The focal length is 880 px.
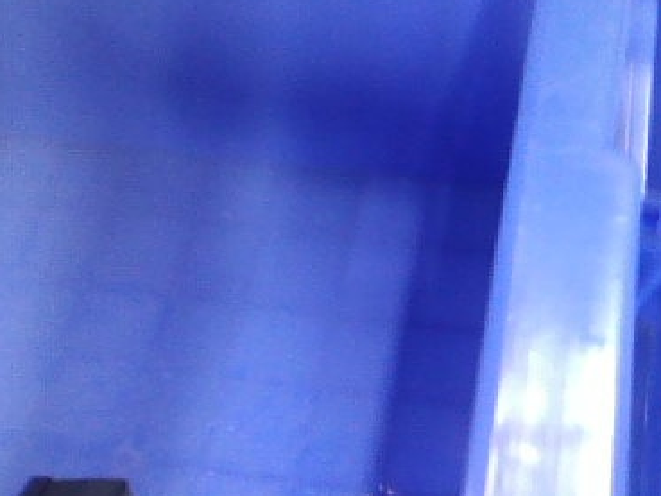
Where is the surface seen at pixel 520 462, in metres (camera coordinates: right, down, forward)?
(0.029, 0.033, 0.131)

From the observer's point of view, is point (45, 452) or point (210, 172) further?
point (210, 172)

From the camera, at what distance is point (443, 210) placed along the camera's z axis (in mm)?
338

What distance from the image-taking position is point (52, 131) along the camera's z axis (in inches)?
14.08

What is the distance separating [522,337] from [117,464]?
0.19 m

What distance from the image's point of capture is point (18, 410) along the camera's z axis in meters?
0.31

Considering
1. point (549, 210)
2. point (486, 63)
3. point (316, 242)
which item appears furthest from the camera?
point (316, 242)

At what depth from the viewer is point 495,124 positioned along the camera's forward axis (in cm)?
31.2

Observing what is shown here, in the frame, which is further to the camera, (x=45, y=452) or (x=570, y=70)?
(x=45, y=452)

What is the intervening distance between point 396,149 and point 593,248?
18.6cm

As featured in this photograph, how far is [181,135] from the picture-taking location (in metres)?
0.35

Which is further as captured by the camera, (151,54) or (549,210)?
(151,54)

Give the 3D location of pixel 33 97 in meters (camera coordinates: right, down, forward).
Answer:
(-0.109, -0.055, 0.348)

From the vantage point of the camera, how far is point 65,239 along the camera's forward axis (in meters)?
0.35

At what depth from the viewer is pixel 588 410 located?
5.22 inches

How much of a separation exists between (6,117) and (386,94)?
0.496 ft

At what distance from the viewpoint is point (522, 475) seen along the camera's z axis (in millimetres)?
130

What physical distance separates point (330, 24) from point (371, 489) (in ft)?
0.49

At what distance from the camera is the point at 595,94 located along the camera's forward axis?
161mm

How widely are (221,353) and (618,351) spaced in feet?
0.65

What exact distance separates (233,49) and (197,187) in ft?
0.23

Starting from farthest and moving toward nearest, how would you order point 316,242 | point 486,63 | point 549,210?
point 316,242 → point 486,63 → point 549,210

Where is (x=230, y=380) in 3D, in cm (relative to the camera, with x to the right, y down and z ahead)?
(-3.4, 4.6, 30.9)
